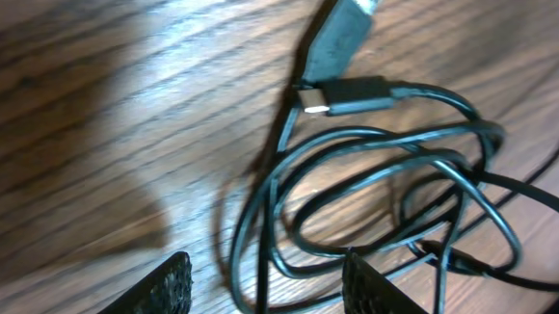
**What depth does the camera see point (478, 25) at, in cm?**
About 14.5 cm

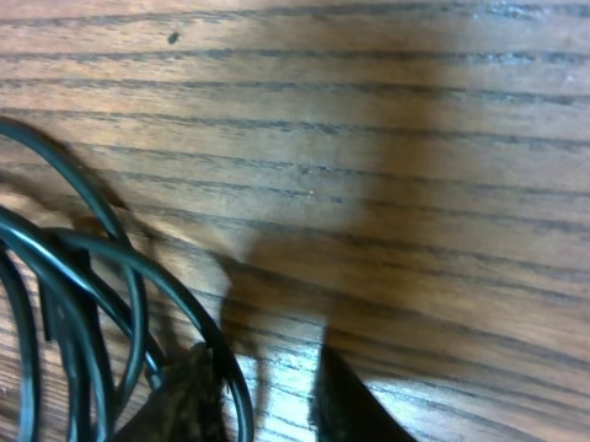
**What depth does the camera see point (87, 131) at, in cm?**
About 9.2 cm

